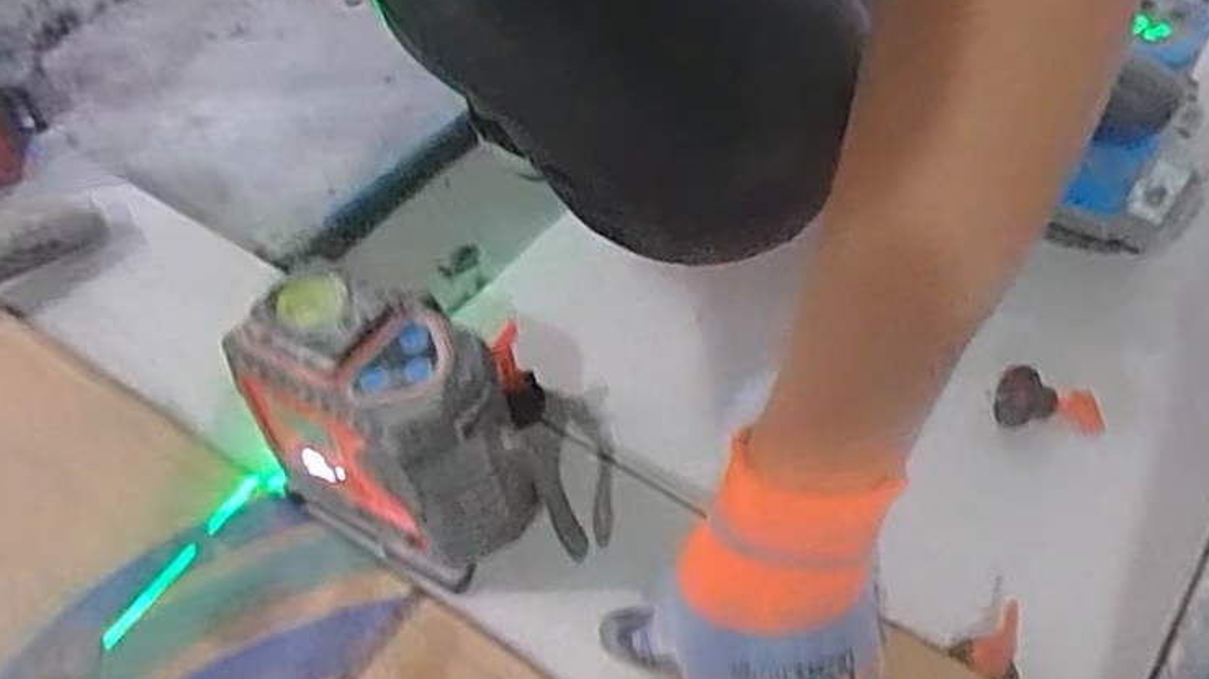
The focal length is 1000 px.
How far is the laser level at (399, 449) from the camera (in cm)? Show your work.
Endpoints: (238, 323), (538, 512)
Real span: about 15.8 cm
Apparent span = sqrt((538 - 238)^2 + (512 - 323)^2) = 355 px
Distance from the camera = focal length * real span / apparent span = 1000 * 15.8 / 355 = 44.5 cm
